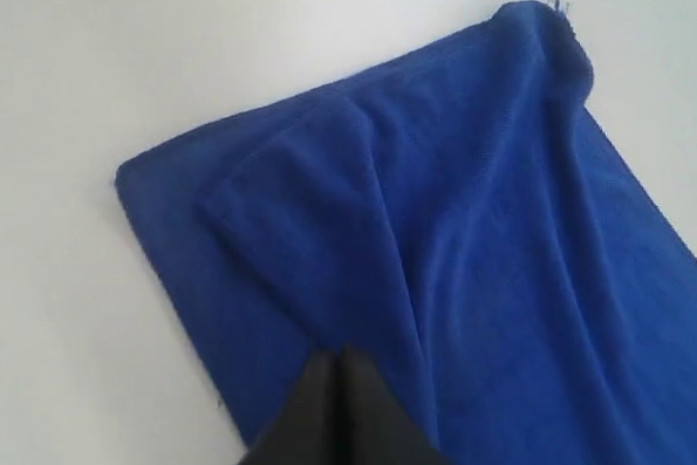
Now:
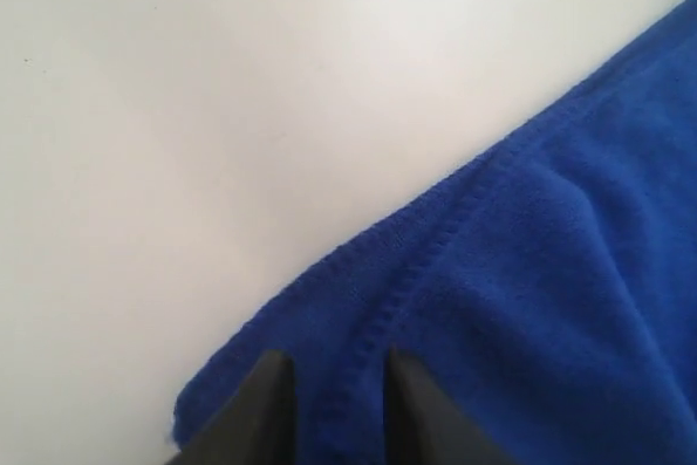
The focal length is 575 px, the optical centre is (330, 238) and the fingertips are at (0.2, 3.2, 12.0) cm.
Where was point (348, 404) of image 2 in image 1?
[214, 191]
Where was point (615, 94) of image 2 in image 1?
[403, 71]
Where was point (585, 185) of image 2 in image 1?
[370, 115]
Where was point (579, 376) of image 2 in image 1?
[339, 197]
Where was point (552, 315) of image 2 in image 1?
[332, 170]
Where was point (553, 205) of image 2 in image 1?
[349, 119]
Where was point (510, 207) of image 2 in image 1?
[325, 116]
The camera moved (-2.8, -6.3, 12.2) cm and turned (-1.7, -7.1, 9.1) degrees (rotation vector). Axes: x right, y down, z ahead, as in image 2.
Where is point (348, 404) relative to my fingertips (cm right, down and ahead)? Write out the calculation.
Same point in image 1: (214, 191)
Lens distortion: small
With the camera's turn undone = (214, 191) rotated by (1.7, 7.1, -9.1) degrees = (279, 188)
Shift in y = 188 − 404 = -216 px
Pixels from centre = 188 − 238 = -50 px
Depth = (focal length × move down − pixels from centre × move ahead) / shift = (575 × (-6.3) − (-50) × 12.2) / (-216) = (-3622.5 − (-610)) / (-216) = -3012.5 / (-216) = 13.9 cm
Right of the camera = (x − centre x) × depth / focal length = (348 − 330) × 13.9 / 575 = 0.4 cm
Down from the camera = (y − centre y) × depth / focal length = (404 − 238) × 13.9 / 575 = 4.0 cm
Offset = (right, down, depth) − fingertips = (0.4, 4.0, 13.9) − (0.2, 3.2, 12.0) = (0.2, 0.8, 1.9) cm
If I closed now, would that point be between the fingertips? no
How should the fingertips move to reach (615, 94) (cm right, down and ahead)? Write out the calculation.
Same point in image 1: (403, 71)
Lens distortion: small
With the camera's turn undone = (403, 71) rotated by (1.7, 7.1, -9.1) degrees = (448, 33)
Shift in x = 448 − 615 = -167 px
Pixels from centre = 448 − 330 = 118 px
Depth = (focal length × move right − pixels from centre × move ahead) / shift = (575 × (-2.8) − 118 × 12.2) / (-167) = (-1610 − 1439.6) / (-167) = -3049.6 / (-167) = 18.3 cm
Right of the camera ≈ 8.9 cm
Down from the camera ≈ -4.5 cm
Offset = (right, down, depth) − fingertips = (8.9, -4.5, 18.3) − (0.2, 3.2, 12.0) = (8.7, -7.7, 6.3) cm
If I closed now, would that point be between the fingertips? no
